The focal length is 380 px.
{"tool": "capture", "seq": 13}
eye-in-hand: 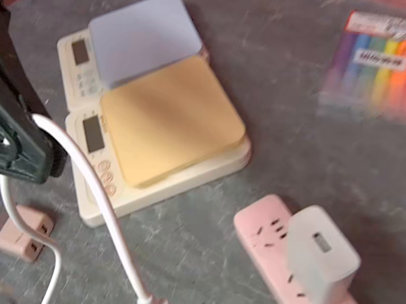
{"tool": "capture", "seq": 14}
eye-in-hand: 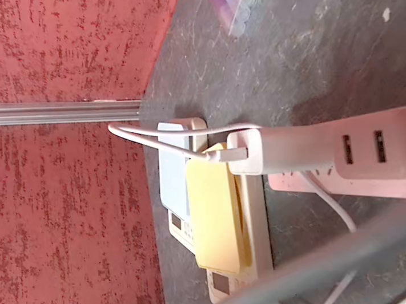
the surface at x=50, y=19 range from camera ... 617 millimetres
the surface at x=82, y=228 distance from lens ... 812 millimetres
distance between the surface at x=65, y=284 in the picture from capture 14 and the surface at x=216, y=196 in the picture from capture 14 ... 498 millimetres
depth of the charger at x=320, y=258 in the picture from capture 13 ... 243 millimetres
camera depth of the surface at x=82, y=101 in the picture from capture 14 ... 883 millimetres
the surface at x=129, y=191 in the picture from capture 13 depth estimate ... 364 millimetres
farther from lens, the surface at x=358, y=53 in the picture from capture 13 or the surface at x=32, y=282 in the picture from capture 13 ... The surface at x=358, y=53 in the picture from capture 13
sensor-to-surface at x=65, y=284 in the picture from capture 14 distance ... 761 millimetres
